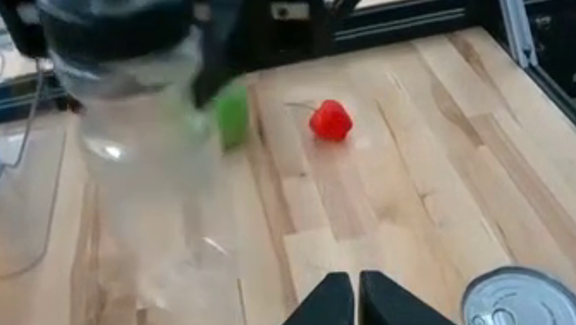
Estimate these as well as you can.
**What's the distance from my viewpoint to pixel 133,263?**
It's roughly 49.5 centimeters from the lens.

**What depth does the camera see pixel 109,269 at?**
I'd estimate 49.3 centimeters.

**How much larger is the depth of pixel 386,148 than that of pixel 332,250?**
8.9 centimeters more distance.

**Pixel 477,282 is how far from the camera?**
40.0 centimeters.

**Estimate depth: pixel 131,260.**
About 49.7 centimeters from the camera.

